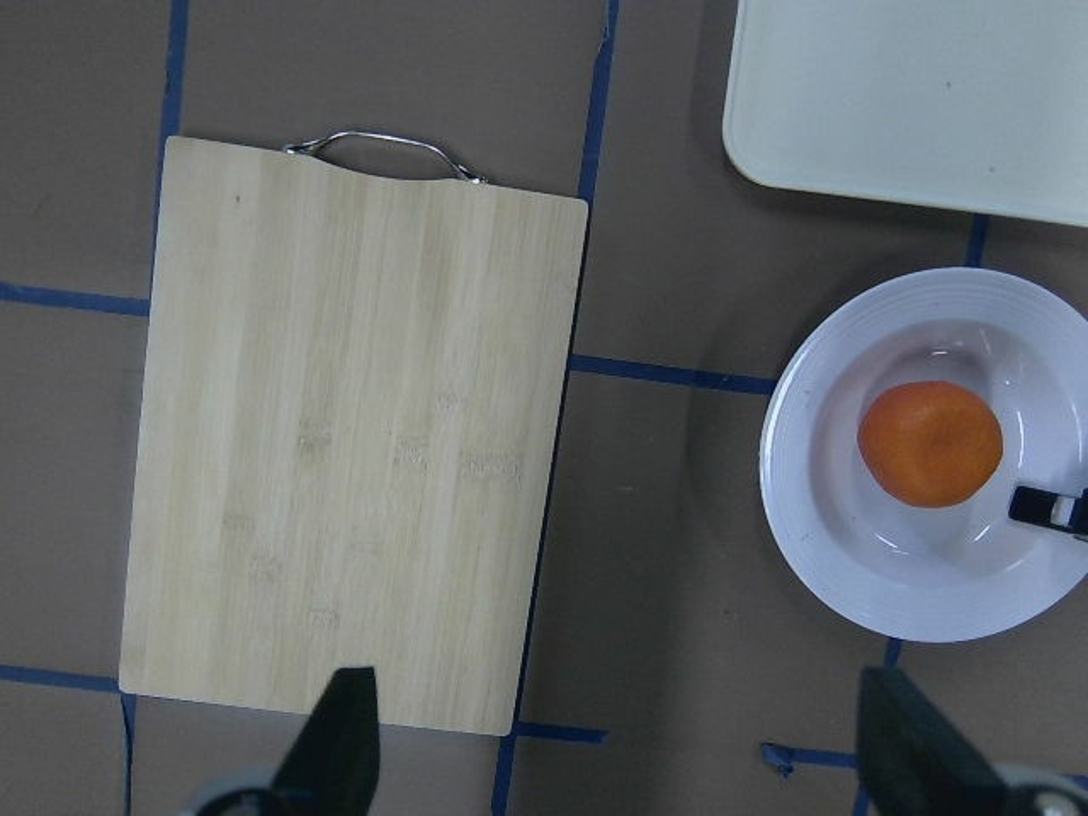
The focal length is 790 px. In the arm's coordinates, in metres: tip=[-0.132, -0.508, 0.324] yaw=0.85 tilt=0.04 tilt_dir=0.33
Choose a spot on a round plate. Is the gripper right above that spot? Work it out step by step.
Round plate: at (954, 573)
Where the gripper would land: (550, 439)
Error right in the image ~ 0.255 m
Error up in the image ~ -0.089 m
Image right, in the arm's axes = (cos(yaw), sin(yaw)) = (cos(0.85), sin(0.85)) = (0.660, 0.751)
Image up, in the arm's axes = (-sin(yaw), cos(yaw)) = (-0.751, 0.660)
Move = error right * image right + error up * image up = 0.255 * (0.660, 0.751) + (-0.089) * (-0.751, 0.660) = (0.235, 0.133) m
New position = tip + move = (-0.132, -0.508) + (0.235, 0.133) = (0.103, -0.375) m
Distance to move = sqrt(0.235**2 + 0.133**2) = 0.270 m
Lined up (within 0.02 m)? 0.270 >= 0.02, so no
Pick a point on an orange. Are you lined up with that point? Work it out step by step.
Orange: at (927, 434)
Where the gripper would land: (550, 439)
Error right in the image ~ 0.204 m
Error up in the image ~ 0.009 m
Image right, in the arm's axes = (cos(yaw), sin(yaw)) = (cos(0.85), sin(0.85)) = (0.660, 0.751)
Image up, in the arm's axes = (-sin(yaw), cos(yaw)) = (-0.751, 0.660)
Move = error right * image right + error up * image up = 0.204 * (0.660, 0.751) + 0.009 * (-0.751, 0.660) = (0.128, 0.159) m
New position = tip + move = (-0.132, -0.508) + (0.128, 0.159) = (-0.004, -0.349) m
Distance to move = sqrt(0.128**2 + 0.159**2) = 0.204 m
Lined up (within 0.02 m)? 0.204 >= 0.02, so no
